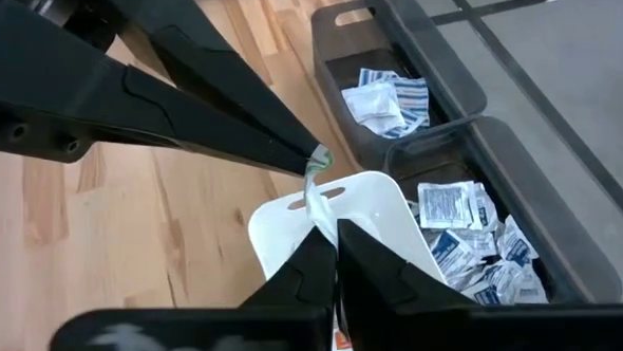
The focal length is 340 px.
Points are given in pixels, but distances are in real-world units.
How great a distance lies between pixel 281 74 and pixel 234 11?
0.470 ft

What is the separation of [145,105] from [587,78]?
7.161 ft

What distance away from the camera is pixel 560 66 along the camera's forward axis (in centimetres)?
171.0

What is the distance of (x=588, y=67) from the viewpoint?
1722mm

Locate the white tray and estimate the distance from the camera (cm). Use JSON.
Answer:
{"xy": [380, 219], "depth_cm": 35.4}

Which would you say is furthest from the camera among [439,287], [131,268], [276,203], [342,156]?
[342,156]

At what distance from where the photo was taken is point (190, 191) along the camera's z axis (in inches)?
15.10

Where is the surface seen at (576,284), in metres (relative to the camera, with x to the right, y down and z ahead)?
(0.242, 0.100, 0.309)

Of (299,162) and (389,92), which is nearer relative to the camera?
(299,162)

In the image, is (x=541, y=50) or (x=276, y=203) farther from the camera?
(x=541, y=50)

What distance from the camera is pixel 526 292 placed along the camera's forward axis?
1.080 ft

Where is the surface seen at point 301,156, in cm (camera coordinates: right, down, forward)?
(-0.3, -0.5, 9.3)

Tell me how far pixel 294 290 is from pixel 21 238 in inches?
16.34

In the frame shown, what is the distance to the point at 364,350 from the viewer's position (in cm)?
7.6

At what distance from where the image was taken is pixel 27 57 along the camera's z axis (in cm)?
6.5

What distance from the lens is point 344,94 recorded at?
43.3cm

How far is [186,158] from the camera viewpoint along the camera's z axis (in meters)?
0.40

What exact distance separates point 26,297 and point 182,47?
375 mm
